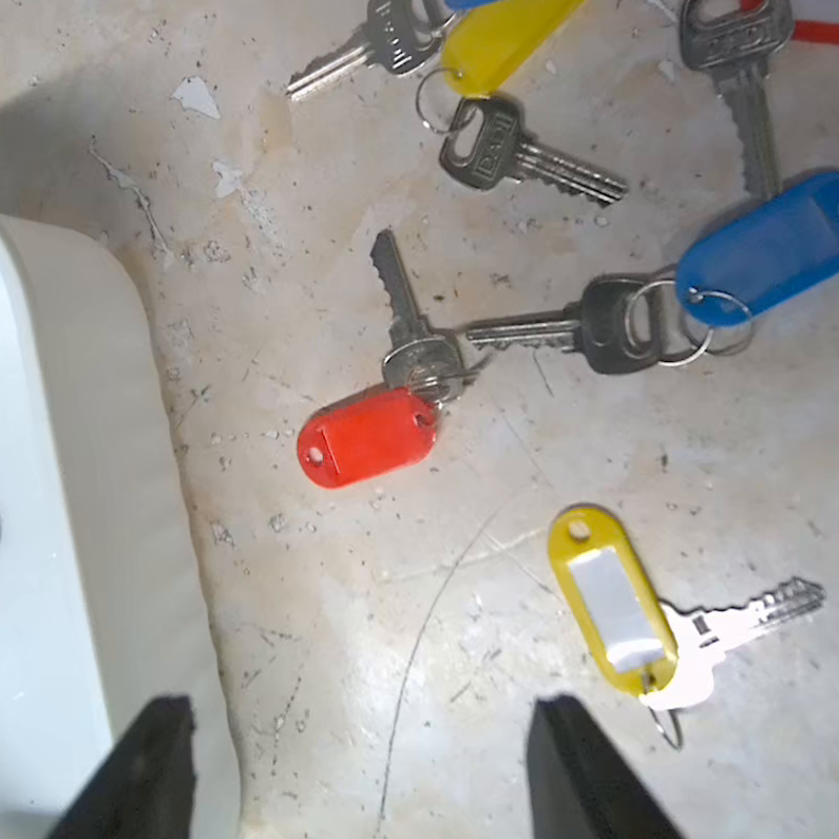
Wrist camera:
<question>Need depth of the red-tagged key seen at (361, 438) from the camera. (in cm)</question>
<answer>22.0</answer>
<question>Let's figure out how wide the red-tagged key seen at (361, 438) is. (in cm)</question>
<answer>2.4</answer>
